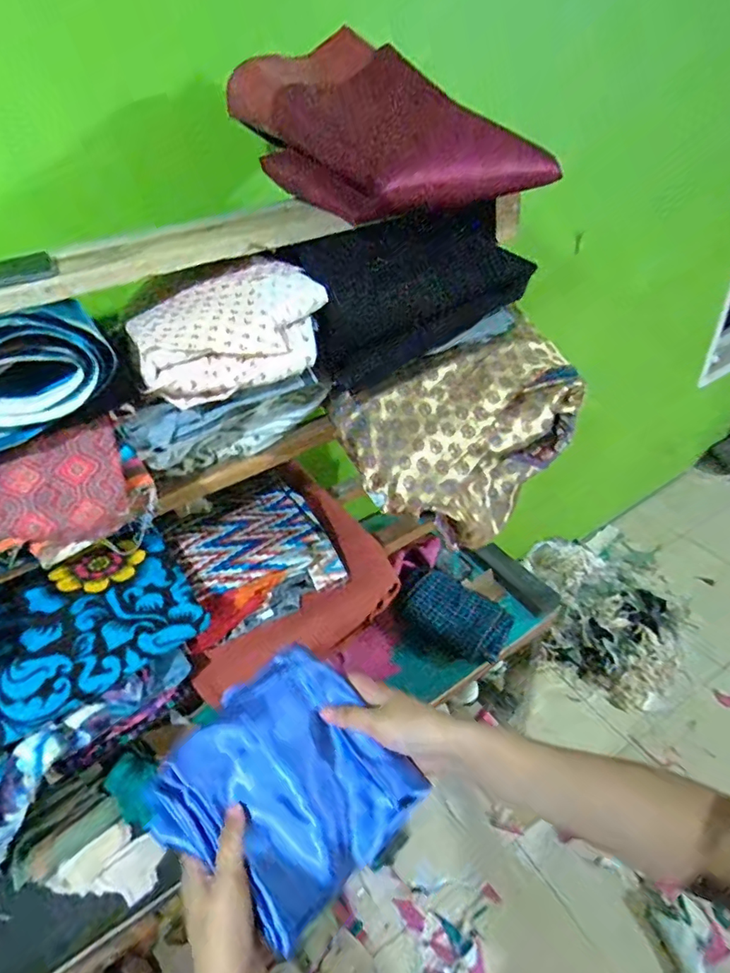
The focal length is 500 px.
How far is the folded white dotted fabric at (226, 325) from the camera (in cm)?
48.3
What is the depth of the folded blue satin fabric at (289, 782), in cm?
41.0
